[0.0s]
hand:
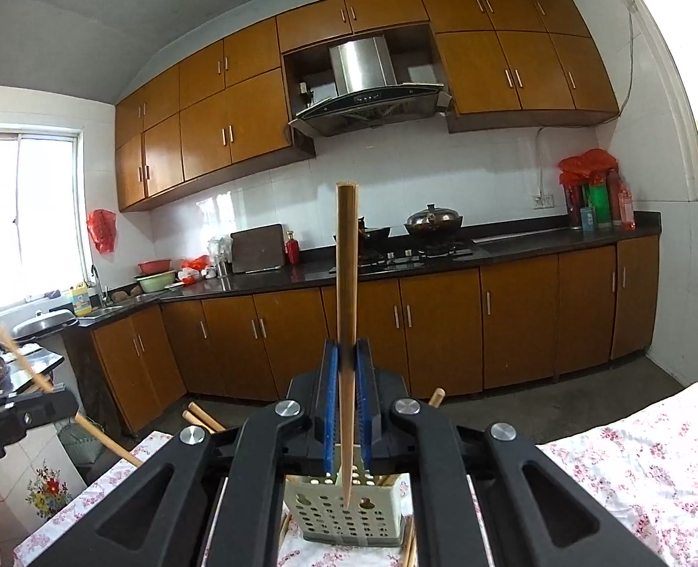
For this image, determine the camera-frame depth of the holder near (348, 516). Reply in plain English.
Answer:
Roughly 0.27 m.
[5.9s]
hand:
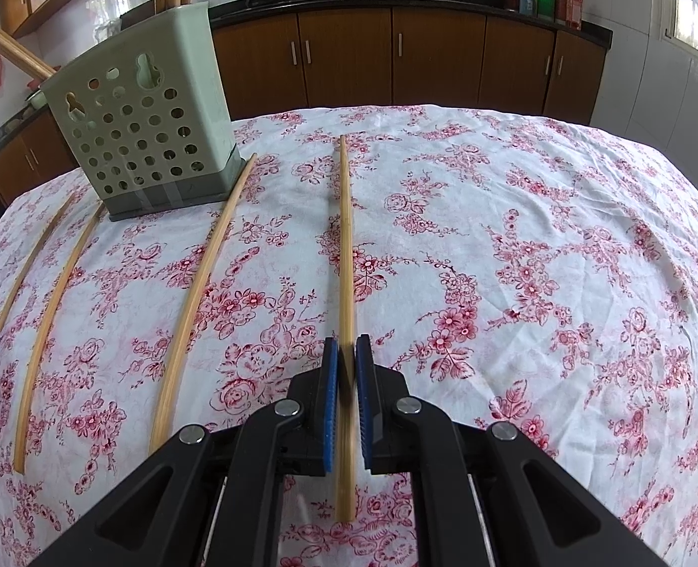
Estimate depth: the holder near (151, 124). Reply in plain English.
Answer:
The depth is 0.15 m.
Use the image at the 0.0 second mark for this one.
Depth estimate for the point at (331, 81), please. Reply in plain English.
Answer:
Looks like 1.76 m.
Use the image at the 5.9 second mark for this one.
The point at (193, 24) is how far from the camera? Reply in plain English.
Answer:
I'd estimate 0.12 m.
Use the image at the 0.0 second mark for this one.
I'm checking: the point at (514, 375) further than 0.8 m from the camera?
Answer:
Yes.
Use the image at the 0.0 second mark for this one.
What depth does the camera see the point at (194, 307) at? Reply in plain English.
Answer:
The camera is 1.68 m from the point at (194, 307).
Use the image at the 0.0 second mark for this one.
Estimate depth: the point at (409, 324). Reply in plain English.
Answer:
It's 1.43 m away.
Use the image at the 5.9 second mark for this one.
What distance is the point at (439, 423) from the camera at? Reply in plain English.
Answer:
Its depth is about 0.07 m.
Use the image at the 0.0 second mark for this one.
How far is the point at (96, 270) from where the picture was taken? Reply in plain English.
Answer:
It's about 1.65 m away.
